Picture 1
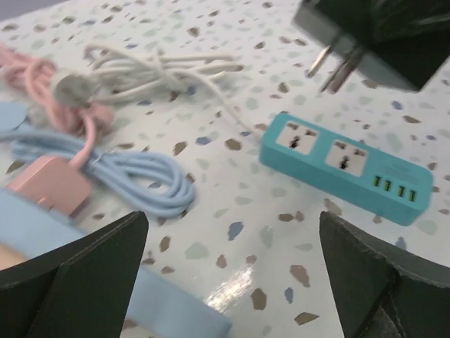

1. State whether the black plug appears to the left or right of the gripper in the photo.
right
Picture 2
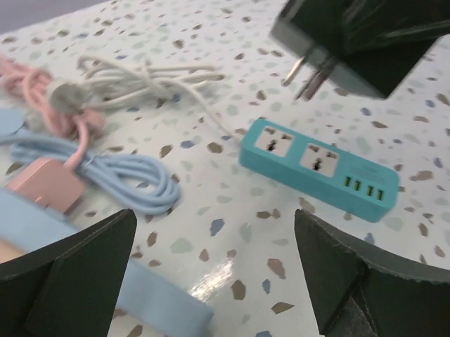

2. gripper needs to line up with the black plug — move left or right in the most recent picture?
right
